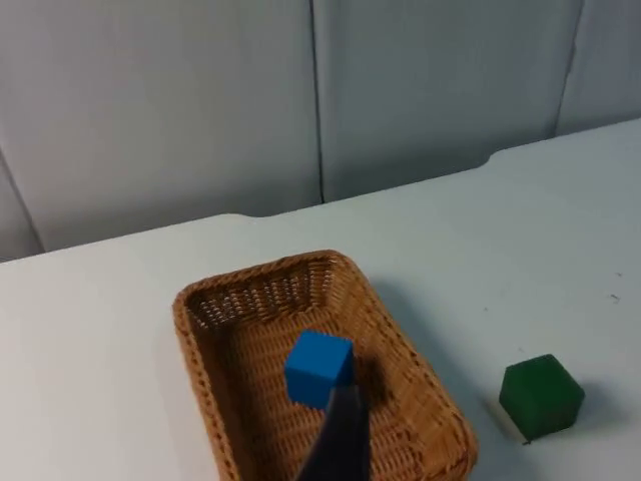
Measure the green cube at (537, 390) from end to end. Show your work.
Real size ~ 7.1 cm
Edges: (518, 363), (564, 428)
Apparent size = sqrt((564 - 518)**2 + (428 - 363)**2) = 80 px
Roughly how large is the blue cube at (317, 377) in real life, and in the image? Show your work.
Real size ~ 6.8 cm
Edges: (311, 406), (327, 335)
Apparent size = sqrt((327 - 311)**2 + (406 - 335)**2) = 73 px
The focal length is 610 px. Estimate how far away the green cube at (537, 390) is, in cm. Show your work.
Distance = focal length * real size / apparent size = 610 * 7.1 / 80 = 54.1 cm
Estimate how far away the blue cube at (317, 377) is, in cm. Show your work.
Distance = focal length * real size / apparent size = 610 * 6.8 / 73 = 56.8 cm
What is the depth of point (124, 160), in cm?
81.8
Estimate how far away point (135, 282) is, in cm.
75.6
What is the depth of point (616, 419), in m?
0.581
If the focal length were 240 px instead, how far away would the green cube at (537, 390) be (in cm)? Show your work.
Distance = focal length * real size / apparent size = 240 * 7.1 / 80 = 21.3 cm
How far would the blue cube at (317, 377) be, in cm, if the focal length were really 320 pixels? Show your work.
Distance = focal length * real size / apparent size = 320 * 6.8 / 73 = 29.8 cm
